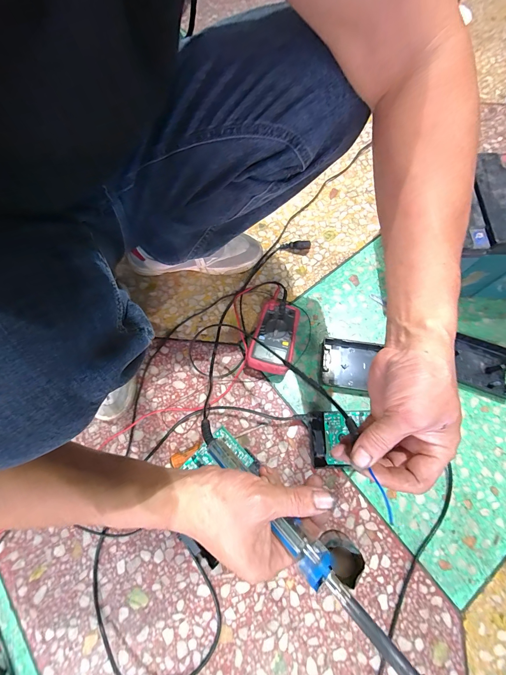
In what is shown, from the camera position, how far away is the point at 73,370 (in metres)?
0.161

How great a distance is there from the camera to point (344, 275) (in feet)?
1.914

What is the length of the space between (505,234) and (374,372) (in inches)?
13.19

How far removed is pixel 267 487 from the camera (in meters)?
0.226

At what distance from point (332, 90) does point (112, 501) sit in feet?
1.274

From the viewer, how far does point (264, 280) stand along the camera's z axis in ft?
1.927

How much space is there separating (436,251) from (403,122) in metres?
0.105

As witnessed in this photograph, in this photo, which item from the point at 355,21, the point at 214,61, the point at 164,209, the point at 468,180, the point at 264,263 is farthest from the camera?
the point at 264,263

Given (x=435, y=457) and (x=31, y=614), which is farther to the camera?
(x=31, y=614)

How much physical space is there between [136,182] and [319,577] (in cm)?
43.7

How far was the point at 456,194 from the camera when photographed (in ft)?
0.729

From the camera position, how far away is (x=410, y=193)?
233 mm

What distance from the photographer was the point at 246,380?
520 mm

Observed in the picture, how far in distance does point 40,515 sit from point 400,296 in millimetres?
343

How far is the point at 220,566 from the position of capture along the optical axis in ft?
1.403

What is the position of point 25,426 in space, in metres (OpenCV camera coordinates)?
(-0.118, 0.046, 0.147)

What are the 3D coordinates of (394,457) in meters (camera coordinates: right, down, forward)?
(0.131, 0.112, 0.264)

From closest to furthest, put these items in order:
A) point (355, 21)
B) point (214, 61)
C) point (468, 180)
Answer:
1. point (355, 21)
2. point (468, 180)
3. point (214, 61)

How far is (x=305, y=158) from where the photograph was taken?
0.281 meters

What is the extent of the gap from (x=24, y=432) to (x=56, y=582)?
1.534 feet

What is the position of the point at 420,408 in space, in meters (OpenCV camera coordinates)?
(0.127, 0.053, 0.214)

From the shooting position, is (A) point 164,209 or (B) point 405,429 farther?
(A) point 164,209

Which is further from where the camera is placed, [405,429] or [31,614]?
[31,614]
